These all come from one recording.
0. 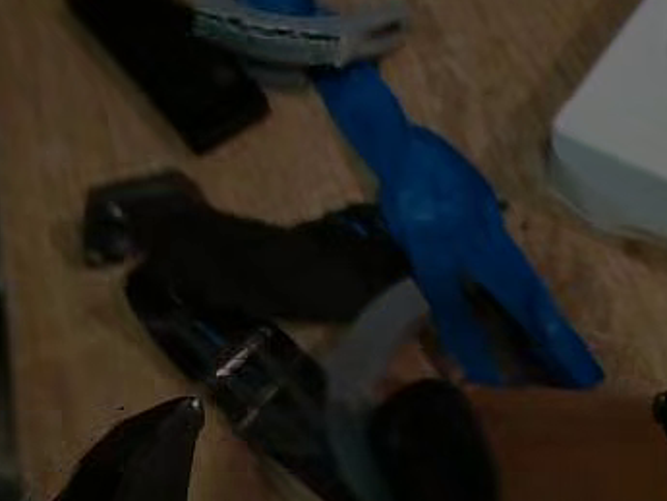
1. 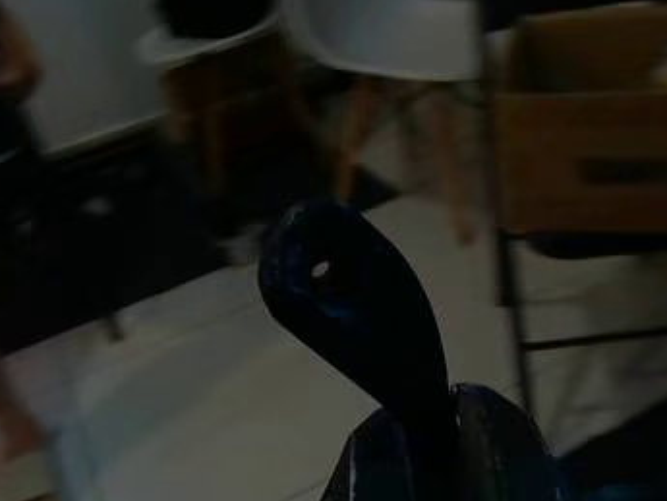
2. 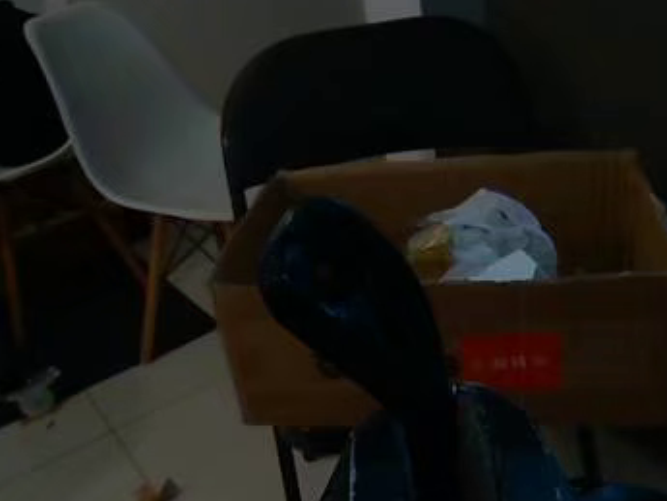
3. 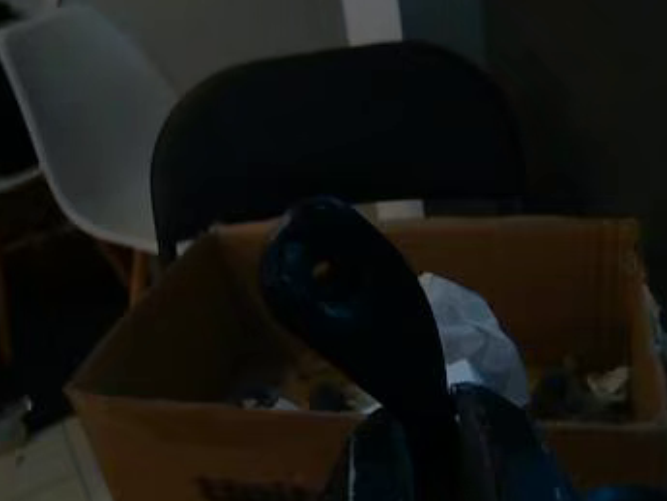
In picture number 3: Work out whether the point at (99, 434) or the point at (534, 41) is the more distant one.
the point at (534, 41)

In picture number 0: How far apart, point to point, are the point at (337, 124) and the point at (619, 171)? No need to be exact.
3 in

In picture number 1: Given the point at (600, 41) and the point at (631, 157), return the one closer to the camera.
the point at (631, 157)

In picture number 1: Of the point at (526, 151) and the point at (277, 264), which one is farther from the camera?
the point at (526, 151)

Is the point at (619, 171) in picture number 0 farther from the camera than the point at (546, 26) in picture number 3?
nope

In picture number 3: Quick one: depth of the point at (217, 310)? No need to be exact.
31 in

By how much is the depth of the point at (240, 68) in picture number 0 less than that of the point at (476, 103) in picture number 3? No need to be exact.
25 in

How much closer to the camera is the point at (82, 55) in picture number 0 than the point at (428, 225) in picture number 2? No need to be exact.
22 in

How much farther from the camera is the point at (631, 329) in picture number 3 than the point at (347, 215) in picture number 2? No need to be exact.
23 in

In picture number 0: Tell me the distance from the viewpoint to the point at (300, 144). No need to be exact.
8 in

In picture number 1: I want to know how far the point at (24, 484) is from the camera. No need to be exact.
47 in

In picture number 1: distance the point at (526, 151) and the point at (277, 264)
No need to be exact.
32 in

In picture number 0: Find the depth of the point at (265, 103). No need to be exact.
8 in

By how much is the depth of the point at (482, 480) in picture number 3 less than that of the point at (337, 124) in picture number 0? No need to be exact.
5 in

